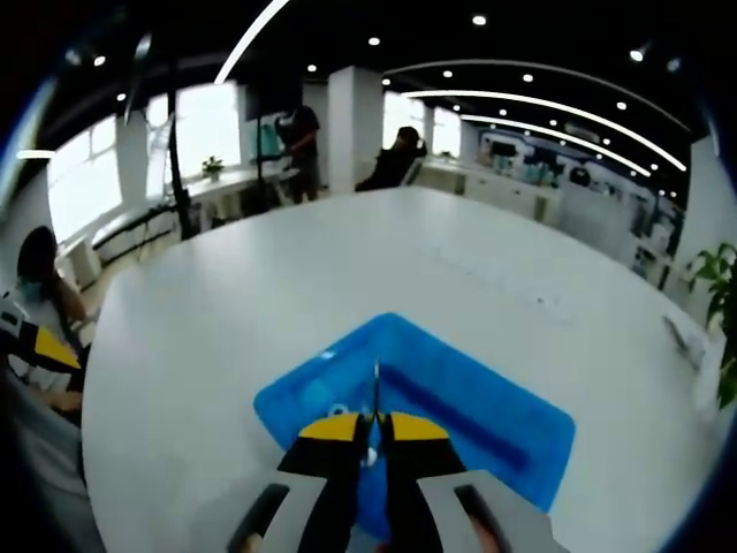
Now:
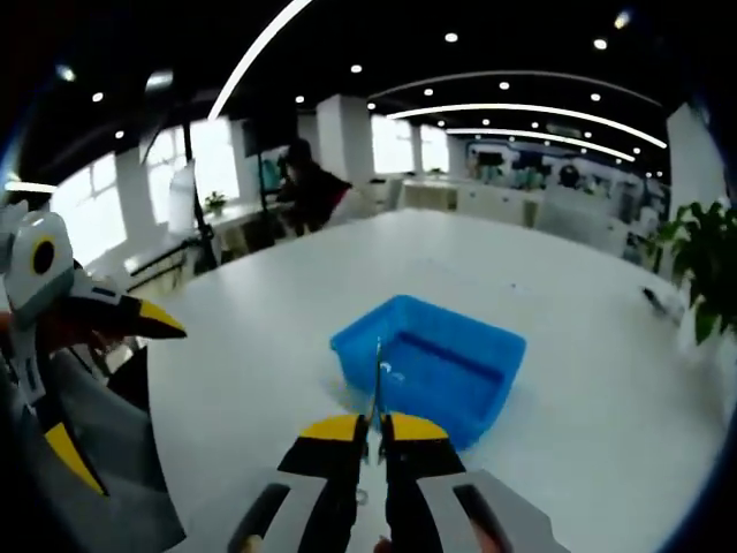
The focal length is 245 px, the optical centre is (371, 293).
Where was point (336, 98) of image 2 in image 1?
[350, 70]
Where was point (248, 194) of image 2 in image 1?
[246, 159]
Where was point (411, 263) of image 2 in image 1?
[413, 253]
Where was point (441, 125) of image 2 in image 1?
[456, 109]
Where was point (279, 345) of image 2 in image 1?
[217, 362]
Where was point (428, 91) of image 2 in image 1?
[448, 73]
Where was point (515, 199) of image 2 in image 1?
[527, 194]
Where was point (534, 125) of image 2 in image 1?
[553, 122]
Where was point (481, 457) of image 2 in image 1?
out of view
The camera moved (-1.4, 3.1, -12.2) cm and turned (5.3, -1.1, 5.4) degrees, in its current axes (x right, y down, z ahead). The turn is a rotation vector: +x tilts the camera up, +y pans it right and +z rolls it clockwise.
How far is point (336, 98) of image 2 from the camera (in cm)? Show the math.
Same point in image 1: (350, 70)
Lens distortion: too large to triangulate
Depth ≈ 293.7 cm
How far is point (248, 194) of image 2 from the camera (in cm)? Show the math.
Same point in image 1: (246, 159)
Lens distortion: too large to triangulate
Depth ≈ 365.8 cm
